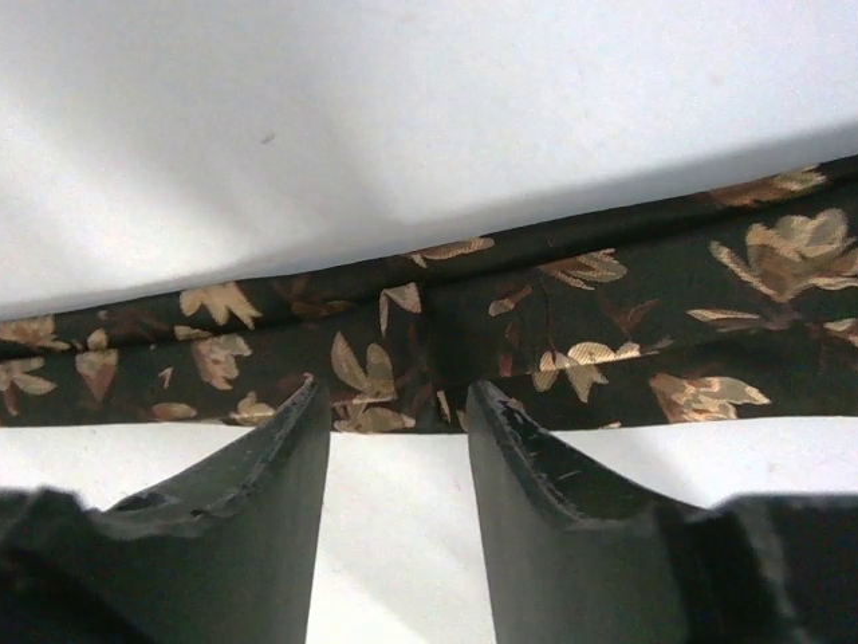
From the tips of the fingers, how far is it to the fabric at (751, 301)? About 0.090 m.
